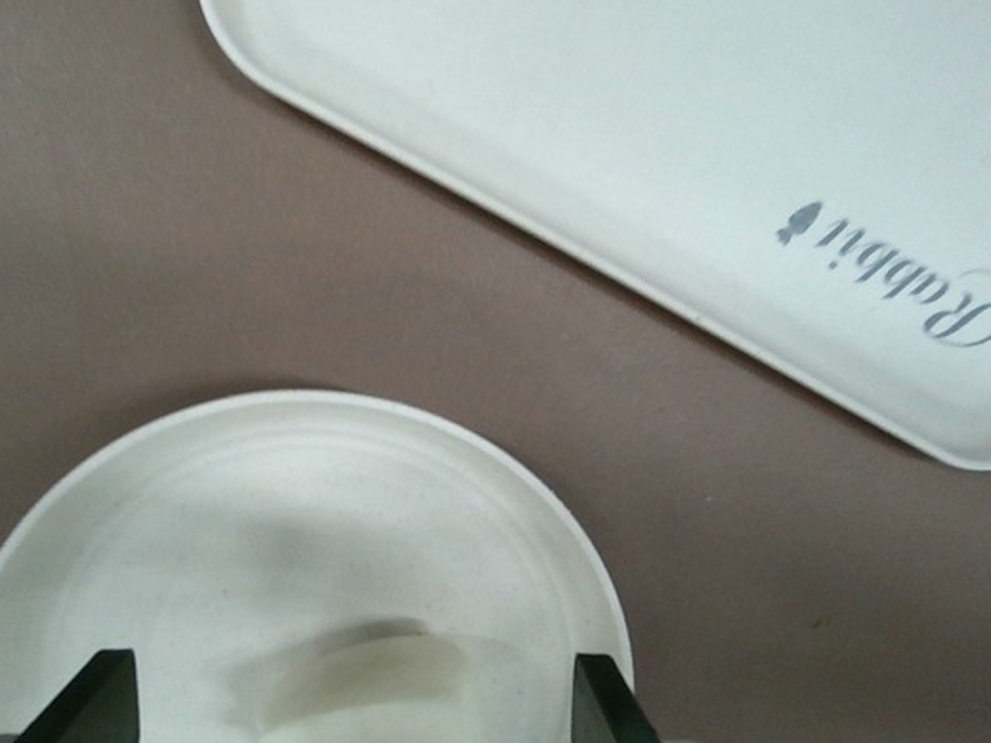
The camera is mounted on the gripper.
Input: To drag the plate at column 264, row 505 toward the centre of the photo, which way should it be pulled, right or left? Format: JSON
Output: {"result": "right"}
Input: After spinning the image half a turn, is the plate at column 264, row 505 on the left-hand side? Format: JSON
Output: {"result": "no"}
